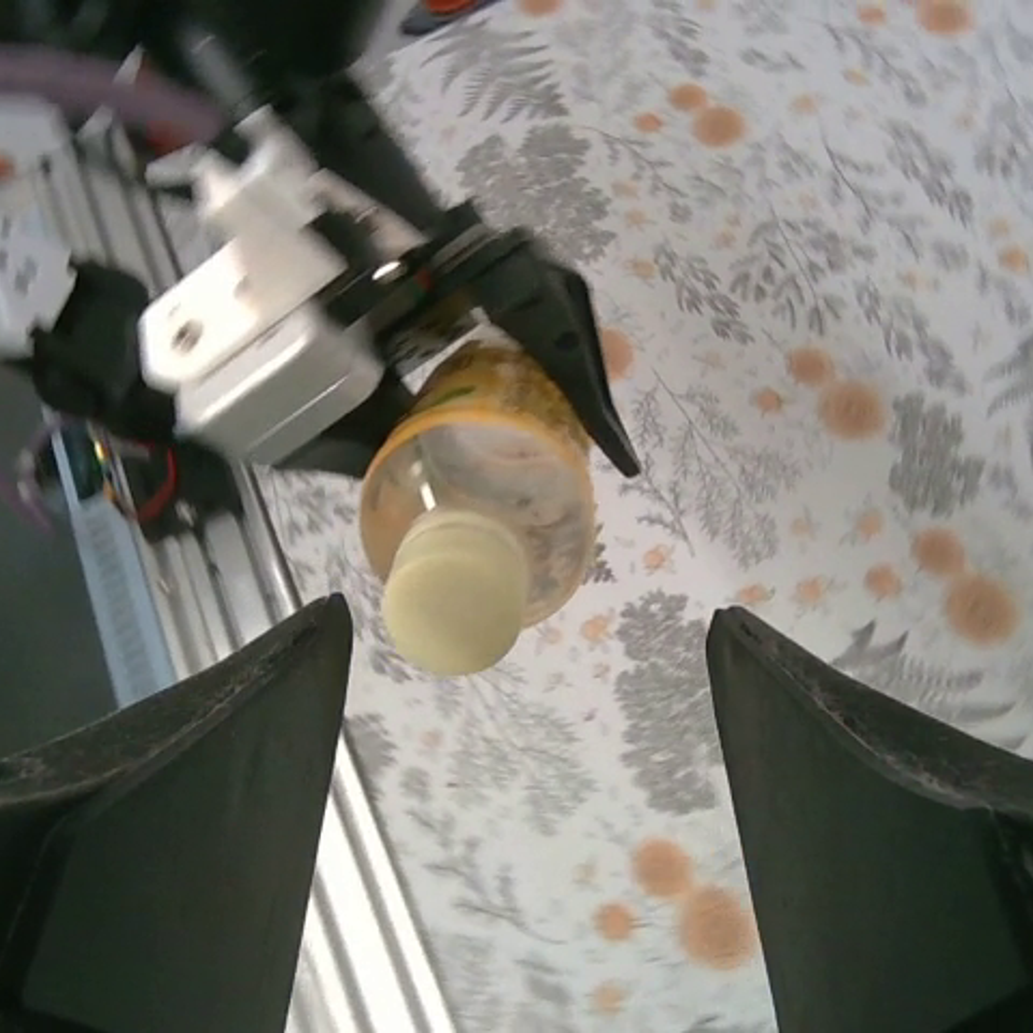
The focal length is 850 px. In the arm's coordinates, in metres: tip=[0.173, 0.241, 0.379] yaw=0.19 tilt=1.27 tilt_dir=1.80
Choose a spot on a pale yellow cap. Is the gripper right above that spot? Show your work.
Pale yellow cap: pixel (455, 603)
Spot straight below the gripper: (617, 795)
Gap right in the picture ≈ -0.019 m
Gap up in the picture ≈ 0.010 m
Picture right, in the arm's axes = (cos(yaw), sin(yaw)) = (cos(0.19), sin(0.19)) = (0.982, 0.189)
Picture up, in the arm's axes = (-sin(yaw), cos(yaw)) = (-0.189, 0.982)
Move = gap right * picture right + gap up * picture up = -0.019 * (0.982, 0.189) + 0.010 * (-0.189, 0.982) = (-0.021, 0.006) m
Target = tip + move = (0.173, 0.241) + (-0.021, 0.006) = (0.152, 0.247) m
Length of the move = sqrt((-0.021)^2 + 0.006^2) = 0.022 m
Lined up (within 0.02 m)? 0.022 >= 0.02, so no
